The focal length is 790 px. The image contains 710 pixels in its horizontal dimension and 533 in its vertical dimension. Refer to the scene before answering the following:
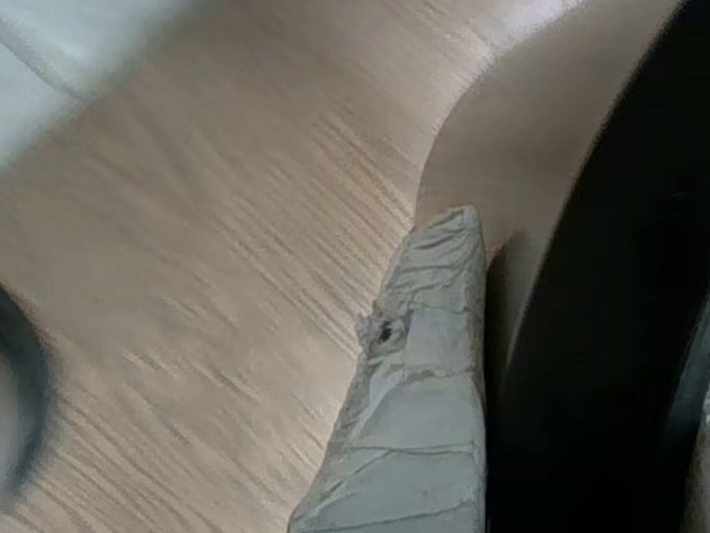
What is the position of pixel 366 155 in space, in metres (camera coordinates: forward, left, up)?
(0.667, -0.012, 0.093)

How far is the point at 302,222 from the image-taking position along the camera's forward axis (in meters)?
0.665

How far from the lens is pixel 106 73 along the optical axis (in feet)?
2.007

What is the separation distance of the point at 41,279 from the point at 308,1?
0.292 metres

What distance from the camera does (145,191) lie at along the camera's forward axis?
0.633 m

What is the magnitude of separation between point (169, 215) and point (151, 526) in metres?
0.260

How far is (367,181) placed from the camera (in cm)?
67.1

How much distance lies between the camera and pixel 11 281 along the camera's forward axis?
2.052 feet

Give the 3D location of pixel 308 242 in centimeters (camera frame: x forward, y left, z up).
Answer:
(66.9, 3.6, 1.9)

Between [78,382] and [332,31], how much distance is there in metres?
0.340

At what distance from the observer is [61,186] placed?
2.031 ft

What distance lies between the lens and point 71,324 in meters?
0.640

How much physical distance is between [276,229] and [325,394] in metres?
0.151

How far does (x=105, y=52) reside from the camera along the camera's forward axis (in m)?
0.610

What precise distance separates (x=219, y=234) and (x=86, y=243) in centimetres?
9.5

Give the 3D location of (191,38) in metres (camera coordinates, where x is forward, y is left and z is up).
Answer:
(0.619, 0.119, 0.171)

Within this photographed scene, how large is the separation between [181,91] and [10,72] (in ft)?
0.369

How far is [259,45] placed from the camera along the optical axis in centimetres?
63.1
